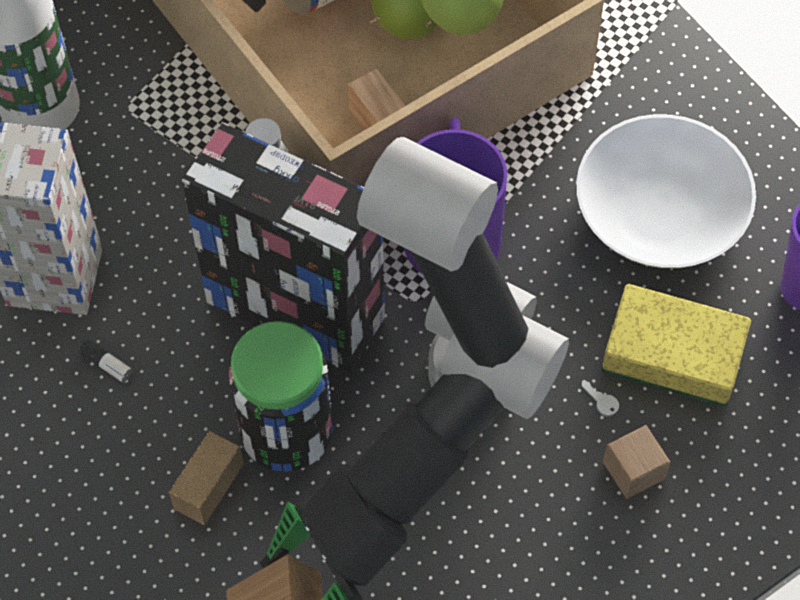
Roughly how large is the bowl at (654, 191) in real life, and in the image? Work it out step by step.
Physical span ≈ 16.0 cm
Edges: (577, 191), (754, 191)
Span in the image = 754 − 577 = 177 px
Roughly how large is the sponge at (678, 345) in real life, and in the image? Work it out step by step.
Physical span ≈ 11.2 cm
Edges: (613, 327), (739, 363)
Span in the image = √((739 − 613)² + (363 − 327)²) = 131 px
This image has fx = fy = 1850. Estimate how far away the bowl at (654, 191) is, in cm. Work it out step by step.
Depth = focal length × physical span ÷ span in the image = 1850 × 16.0 ÷ 177 = 167.2 cm
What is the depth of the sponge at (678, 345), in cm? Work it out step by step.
Depth = focal length × physical span ÷ span in the image = 1850 × 11.2 ÷ 131 = 158.2 cm
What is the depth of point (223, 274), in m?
1.594
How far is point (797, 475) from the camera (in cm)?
158.5
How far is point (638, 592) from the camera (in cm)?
153.7
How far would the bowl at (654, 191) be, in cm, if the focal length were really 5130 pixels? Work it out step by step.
Depth = focal length × physical span ÷ span in the image = 5130 × 16.0 ÷ 177 = 463.7 cm
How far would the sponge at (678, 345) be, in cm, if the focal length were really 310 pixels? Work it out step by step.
Depth = focal length × physical span ÷ span in the image = 310 × 11.2 ÷ 131 = 26.5 cm
